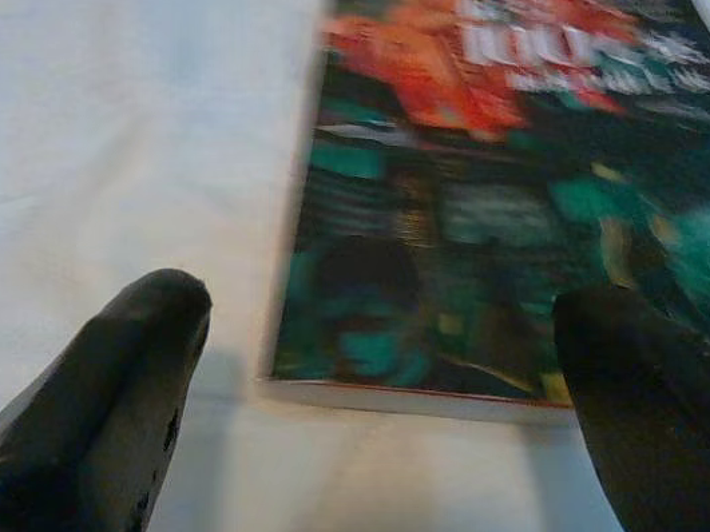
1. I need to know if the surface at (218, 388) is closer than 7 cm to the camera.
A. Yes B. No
B
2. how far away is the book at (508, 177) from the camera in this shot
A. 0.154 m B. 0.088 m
A
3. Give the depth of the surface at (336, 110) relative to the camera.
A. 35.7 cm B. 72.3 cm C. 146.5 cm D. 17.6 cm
D
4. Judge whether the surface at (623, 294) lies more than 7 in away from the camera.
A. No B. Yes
A
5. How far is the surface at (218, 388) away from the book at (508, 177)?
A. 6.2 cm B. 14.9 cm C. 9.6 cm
C
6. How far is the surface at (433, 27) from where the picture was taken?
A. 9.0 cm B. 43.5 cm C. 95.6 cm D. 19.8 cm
D
